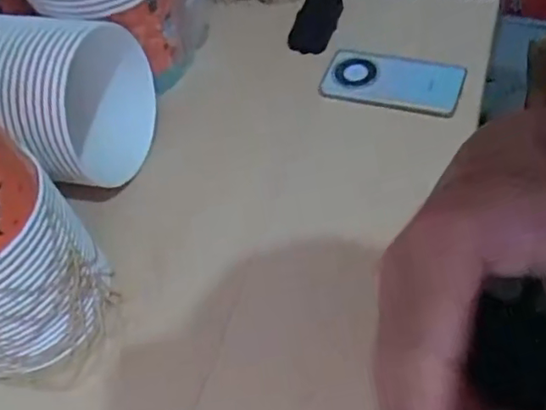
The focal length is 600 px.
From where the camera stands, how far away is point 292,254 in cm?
58.8

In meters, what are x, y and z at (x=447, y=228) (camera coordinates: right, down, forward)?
(0.061, 0.009, 0.203)

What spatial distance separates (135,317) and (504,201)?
449 millimetres

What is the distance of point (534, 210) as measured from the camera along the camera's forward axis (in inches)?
8.40

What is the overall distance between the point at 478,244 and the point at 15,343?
446mm

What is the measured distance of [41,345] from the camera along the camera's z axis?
0.544m

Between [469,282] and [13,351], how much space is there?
45.4 cm

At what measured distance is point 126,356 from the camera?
566 mm

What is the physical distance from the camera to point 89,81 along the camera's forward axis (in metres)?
0.627

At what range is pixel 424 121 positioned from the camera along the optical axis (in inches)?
27.86

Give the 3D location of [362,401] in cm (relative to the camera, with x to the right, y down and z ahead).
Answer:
(7.8, 16.8, 49.4)

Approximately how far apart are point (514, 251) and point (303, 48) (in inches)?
25.39

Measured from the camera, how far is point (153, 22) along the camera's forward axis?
2.335 ft

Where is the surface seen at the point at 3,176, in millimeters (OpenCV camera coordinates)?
(-197, -19, 470)

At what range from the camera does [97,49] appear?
0.626 m

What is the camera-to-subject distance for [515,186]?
22.2 centimetres

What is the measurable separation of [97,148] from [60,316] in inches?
7.09
